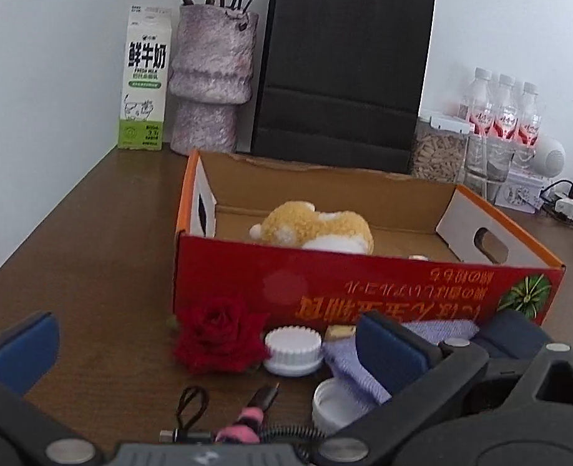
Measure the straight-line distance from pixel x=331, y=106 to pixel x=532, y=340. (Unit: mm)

Somewhere around 496mm.

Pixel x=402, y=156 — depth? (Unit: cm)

The camera is 74.2cm from pixel x=402, y=156.

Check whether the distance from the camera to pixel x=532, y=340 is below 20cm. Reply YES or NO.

NO

